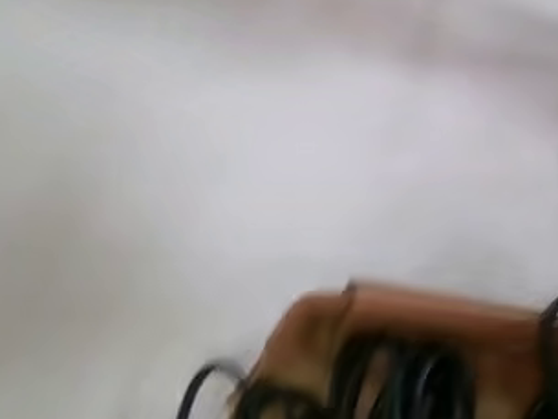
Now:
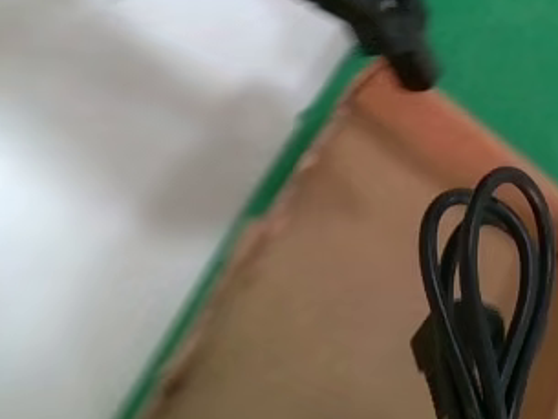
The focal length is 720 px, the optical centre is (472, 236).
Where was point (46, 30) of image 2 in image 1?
[449, 20]
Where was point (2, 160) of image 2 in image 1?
[477, 109]
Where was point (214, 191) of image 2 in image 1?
out of view
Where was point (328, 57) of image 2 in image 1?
out of view
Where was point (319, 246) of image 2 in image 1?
out of view
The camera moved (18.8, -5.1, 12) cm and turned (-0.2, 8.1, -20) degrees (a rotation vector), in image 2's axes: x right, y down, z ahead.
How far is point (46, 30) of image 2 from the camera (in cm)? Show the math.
In image 1: (449, 20)
Lens distortion: small
Corrected for the turn = (449, 20) rotated by (0.2, -8.1, 20) degrees = (425, 3)
Parallax in x = 425 - 46 = 379 px
Pixels from centre = 425 - 472 = -47 px
Depth = (focal length * move right - pixels from centre * move ahead) / parallax = (720 * 18.8 - (-47) * 12) / 379 = (13536 - (-564)) / 379 = 14100 / 379 = 37.2 cm
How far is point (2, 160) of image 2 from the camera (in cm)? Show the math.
In image 1: (477, 109)
Lens distortion: too large to triangulate
Depth: about 33.3 cm
